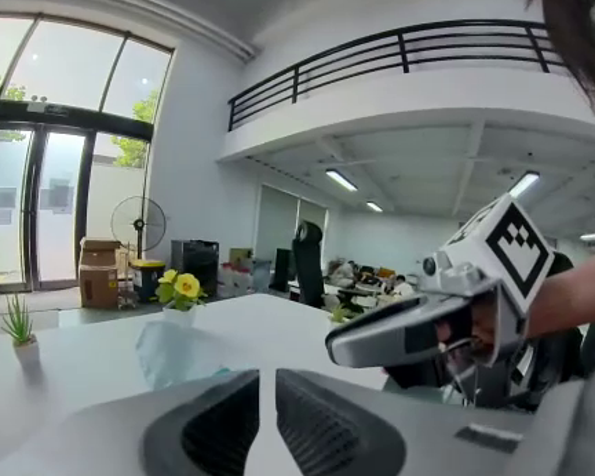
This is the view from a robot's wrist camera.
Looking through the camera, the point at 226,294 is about 319.9 cm away.
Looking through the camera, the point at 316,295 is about 142.5 cm away.
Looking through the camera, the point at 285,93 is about 293.6 cm away.
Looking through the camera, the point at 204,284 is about 282.1 cm away.
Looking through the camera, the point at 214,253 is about 289.4 cm away.
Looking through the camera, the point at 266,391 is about 28.6 cm away.
